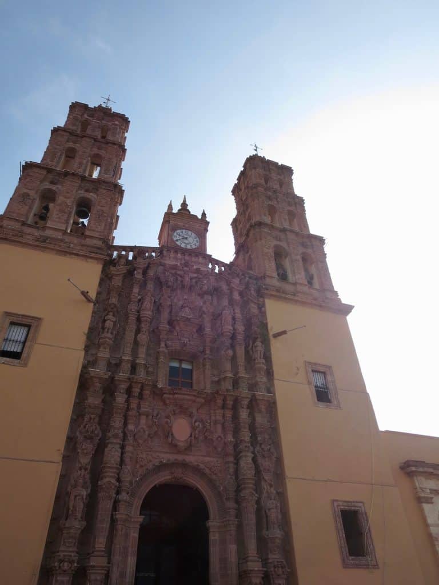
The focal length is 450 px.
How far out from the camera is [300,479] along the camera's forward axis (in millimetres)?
13312

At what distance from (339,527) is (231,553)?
3.24 meters

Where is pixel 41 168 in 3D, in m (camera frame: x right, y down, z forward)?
(-7.66, -5.32, 19.28)

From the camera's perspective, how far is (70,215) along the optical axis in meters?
18.0

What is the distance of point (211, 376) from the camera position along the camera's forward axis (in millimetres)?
15031

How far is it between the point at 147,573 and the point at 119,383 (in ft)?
19.3

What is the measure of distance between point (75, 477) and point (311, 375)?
28.4ft

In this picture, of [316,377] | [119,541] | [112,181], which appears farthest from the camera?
[112,181]

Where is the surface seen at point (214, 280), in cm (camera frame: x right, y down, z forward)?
(-19, -47, 1783)

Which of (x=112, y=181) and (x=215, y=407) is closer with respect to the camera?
(x=215, y=407)

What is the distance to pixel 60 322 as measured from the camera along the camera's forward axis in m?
13.9

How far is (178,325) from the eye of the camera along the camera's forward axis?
15.9 meters

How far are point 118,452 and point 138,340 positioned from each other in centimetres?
377

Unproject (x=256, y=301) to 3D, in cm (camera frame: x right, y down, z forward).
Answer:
(147, 37, 1766)

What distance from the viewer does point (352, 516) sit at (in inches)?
527

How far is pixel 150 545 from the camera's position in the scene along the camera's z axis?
1427 centimetres

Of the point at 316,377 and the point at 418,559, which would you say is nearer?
the point at 418,559

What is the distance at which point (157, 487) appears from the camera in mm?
13836

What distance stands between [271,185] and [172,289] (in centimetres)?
1097

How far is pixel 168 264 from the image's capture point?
17391 millimetres

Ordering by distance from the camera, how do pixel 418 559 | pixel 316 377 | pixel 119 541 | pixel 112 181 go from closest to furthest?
pixel 119 541
pixel 418 559
pixel 316 377
pixel 112 181

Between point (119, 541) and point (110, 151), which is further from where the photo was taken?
point (110, 151)

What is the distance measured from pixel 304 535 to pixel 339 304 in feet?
31.5
